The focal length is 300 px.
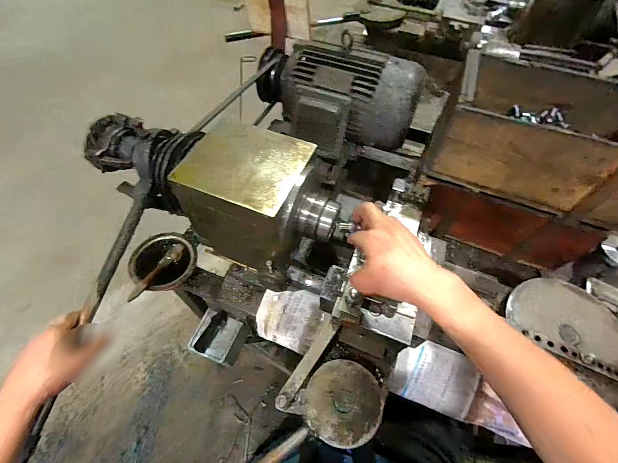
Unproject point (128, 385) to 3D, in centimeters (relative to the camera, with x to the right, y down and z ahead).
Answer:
(-71.1, 60.6, 117.3)

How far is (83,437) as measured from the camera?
1.07m

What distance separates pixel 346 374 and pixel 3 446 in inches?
14.33

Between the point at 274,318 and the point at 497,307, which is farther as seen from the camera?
the point at 274,318

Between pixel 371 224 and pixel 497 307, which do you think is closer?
pixel 371 224

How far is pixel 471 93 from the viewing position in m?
0.49

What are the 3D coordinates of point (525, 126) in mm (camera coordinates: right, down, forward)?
(339, -165, 468)

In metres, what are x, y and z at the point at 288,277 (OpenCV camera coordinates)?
(-0.036, 0.083, 0.541)

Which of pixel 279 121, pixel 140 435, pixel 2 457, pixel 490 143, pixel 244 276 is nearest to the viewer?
pixel 2 457

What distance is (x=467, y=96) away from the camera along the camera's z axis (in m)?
0.48

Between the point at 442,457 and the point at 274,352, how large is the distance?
58.4 cm

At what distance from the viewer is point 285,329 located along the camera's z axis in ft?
2.00

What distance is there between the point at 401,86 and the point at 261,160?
0.36 meters

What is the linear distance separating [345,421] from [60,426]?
1260 mm

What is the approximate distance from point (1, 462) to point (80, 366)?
1.11 meters

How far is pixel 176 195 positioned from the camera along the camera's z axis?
0.47 metres

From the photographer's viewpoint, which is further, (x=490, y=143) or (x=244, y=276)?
(x=244, y=276)

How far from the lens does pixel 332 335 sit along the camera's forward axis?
0.43 metres

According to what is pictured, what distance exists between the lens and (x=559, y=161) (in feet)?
1.60

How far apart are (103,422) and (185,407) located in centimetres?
30.2

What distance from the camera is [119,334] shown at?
1.26 meters

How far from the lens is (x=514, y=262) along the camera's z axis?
0.68 metres

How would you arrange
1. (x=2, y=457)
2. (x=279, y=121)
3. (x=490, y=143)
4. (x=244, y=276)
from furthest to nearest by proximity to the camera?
(x=279, y=121)
(x=244, y=276)
(x=490, y=143)
(x=2, y=457)
